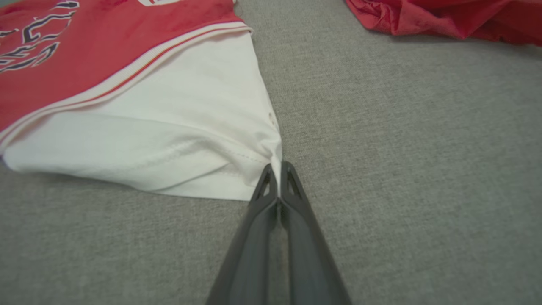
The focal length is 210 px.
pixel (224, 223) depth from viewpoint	9 centimeters
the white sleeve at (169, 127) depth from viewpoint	11 centimeters
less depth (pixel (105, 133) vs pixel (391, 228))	Pixel (391, 228)
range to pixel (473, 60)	14 centimeters
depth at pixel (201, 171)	10 centimeters
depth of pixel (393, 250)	9 centimeters
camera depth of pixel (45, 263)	9 centimeters
